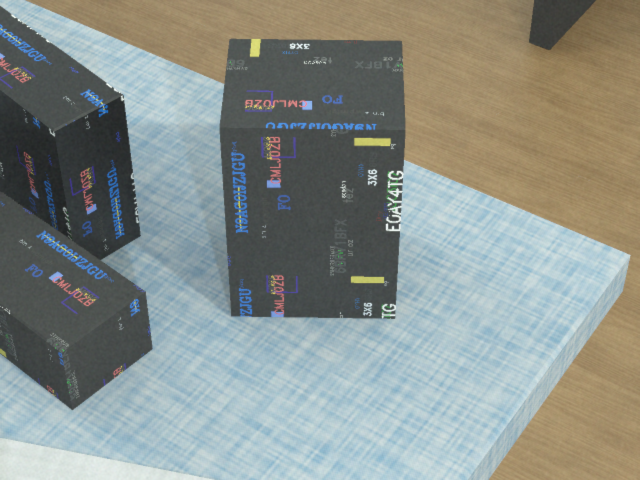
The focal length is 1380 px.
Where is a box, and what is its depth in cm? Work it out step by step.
Location: (313, 176)
Opposite edges: (310, 317), (313, 40)
Span in the image = √((313 - 310)² + (317 - 40)²) = 277 px
True span ≈ 12.6 cm
Distance = focal length × true span / span in the image = 1380 × 12.6 / 277 = 62.8 cm
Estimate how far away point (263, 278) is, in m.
0.616
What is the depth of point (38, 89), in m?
0.614
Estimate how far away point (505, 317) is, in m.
0.634
